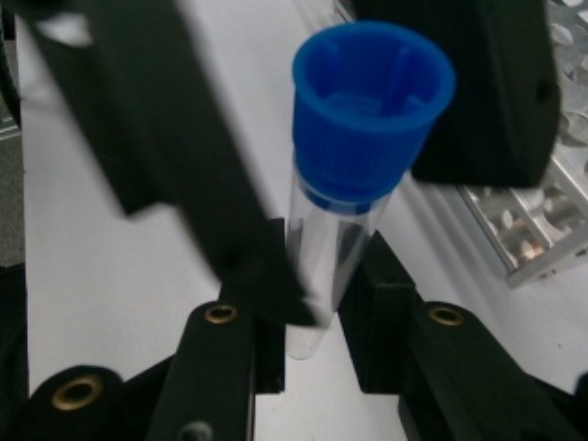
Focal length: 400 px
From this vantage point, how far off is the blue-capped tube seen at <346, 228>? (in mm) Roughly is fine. 55
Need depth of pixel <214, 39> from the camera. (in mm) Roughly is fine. 303
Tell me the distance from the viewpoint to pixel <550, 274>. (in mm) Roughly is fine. 212
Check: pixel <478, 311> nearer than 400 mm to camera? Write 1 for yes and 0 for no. 1
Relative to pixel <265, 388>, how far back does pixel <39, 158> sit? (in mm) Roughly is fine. 180
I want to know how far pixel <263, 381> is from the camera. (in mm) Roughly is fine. 78
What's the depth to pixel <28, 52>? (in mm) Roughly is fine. 303
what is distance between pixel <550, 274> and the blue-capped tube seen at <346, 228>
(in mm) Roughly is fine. 202
